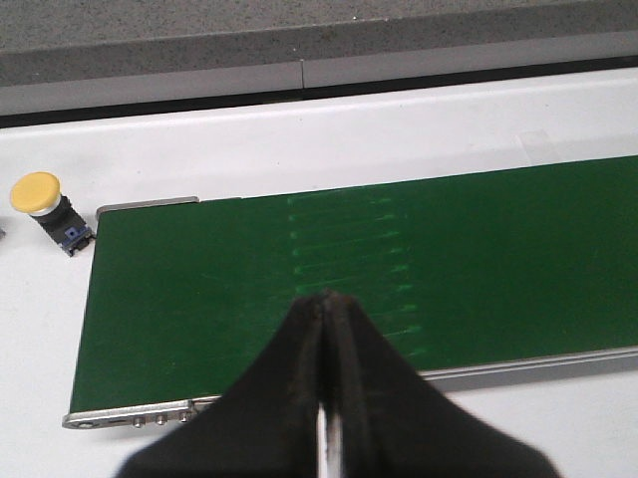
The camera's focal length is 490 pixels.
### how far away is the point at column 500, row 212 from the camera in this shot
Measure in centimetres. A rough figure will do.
About 37 cm

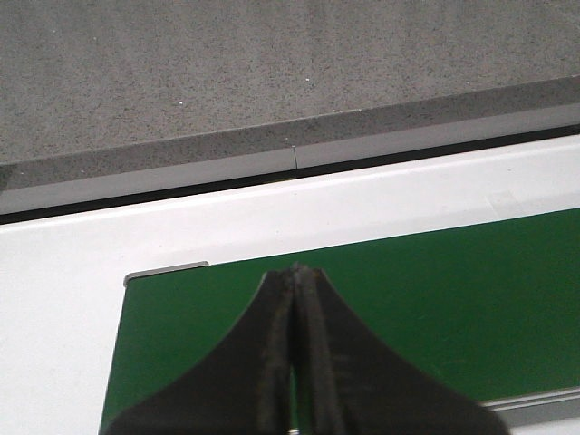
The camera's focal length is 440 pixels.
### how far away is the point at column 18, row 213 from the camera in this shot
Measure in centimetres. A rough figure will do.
About 59 cm

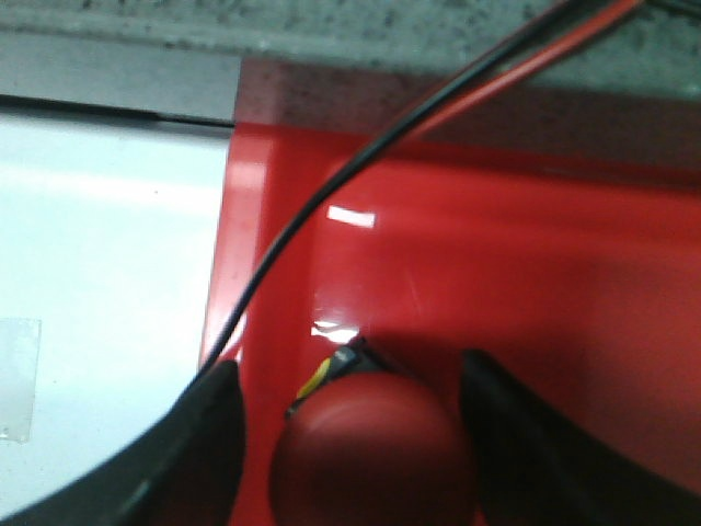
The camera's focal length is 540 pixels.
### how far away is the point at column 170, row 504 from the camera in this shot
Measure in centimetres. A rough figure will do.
About 7 cm

